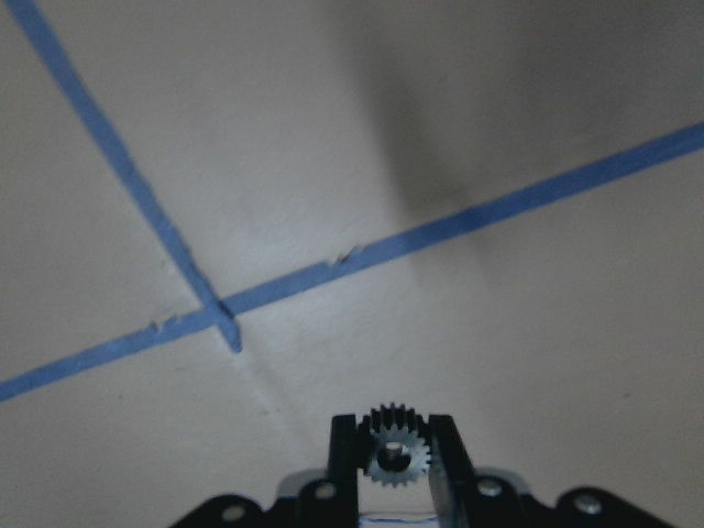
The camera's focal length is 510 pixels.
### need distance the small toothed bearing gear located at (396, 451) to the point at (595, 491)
approximately 0.053 m

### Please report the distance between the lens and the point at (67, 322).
approximately 0.226 m

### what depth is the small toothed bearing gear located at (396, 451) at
approximately 0.142 m

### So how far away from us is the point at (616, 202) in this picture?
approximately 0.193 m

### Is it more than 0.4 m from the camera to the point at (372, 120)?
no

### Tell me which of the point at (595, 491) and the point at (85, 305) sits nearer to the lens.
the point at (595, 491)

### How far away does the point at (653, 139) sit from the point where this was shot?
approximately 0.182 m

